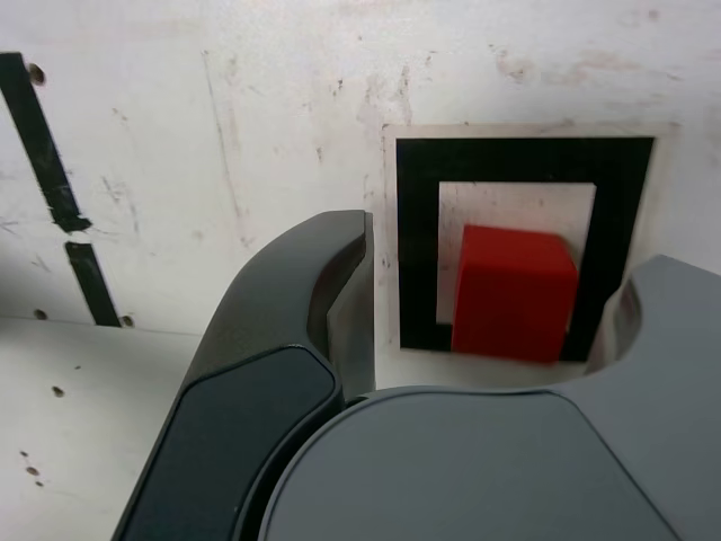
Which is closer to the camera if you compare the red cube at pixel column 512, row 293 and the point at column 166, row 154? The red cube at pixel column 512, row 293
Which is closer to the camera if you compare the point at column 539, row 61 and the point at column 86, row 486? The point at column 539, row 61
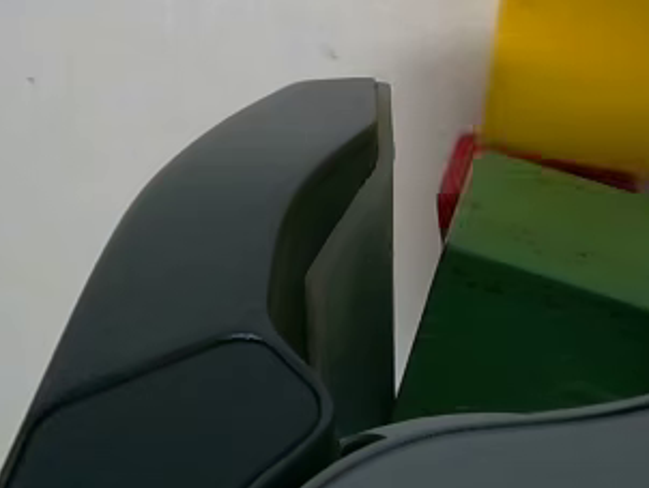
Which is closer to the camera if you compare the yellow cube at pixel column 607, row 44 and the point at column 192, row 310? The point at column 192, row 310
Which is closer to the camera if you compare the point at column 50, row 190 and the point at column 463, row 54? The point at column 463, row 54
